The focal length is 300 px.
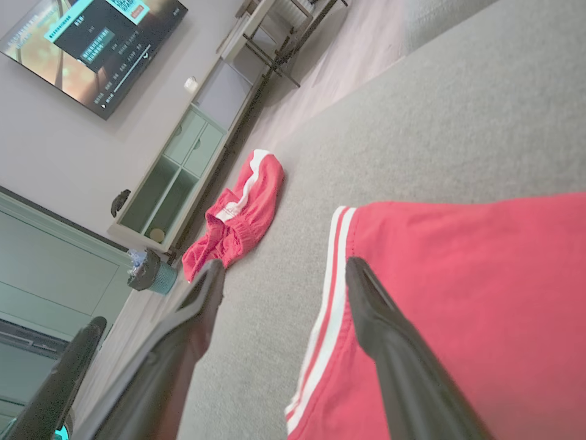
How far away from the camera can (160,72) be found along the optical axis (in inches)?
95.60

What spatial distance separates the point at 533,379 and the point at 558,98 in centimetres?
14.9

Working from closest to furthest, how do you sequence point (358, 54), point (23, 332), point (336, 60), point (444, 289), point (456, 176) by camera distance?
point (444, 289) → point (456, 176) → point (358, 54) → point (336, 60) → point (23, 332)

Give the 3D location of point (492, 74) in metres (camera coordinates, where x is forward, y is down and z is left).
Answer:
(0.203, -0.094, -0.129)

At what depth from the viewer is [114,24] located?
7.153 ft

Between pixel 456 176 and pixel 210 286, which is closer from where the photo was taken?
pixel 210 286

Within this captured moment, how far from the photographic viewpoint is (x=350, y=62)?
155.8 centimetres

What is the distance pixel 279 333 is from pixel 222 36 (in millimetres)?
3167

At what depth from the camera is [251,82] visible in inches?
99.13

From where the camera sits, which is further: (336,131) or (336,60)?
(336,60)

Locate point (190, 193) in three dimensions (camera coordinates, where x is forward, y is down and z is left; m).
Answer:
(2.127, -0.187, 0.726)

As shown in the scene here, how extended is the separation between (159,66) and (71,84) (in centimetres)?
69.0

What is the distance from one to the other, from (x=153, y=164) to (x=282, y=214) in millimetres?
1873

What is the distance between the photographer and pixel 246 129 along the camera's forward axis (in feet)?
8.766

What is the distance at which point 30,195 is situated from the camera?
1.887m

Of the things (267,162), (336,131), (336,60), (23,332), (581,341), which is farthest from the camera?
(23,332)

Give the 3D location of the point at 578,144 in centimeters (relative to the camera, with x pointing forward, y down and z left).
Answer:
(13.4, -3.3, -12.5)

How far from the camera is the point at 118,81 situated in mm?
2150

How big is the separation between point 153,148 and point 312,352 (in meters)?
2.495

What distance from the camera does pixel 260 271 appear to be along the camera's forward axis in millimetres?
313

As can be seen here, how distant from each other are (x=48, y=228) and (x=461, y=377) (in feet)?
8.696

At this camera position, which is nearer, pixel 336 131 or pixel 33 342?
pixel 336 131

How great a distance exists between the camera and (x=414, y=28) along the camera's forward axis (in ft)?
1.519
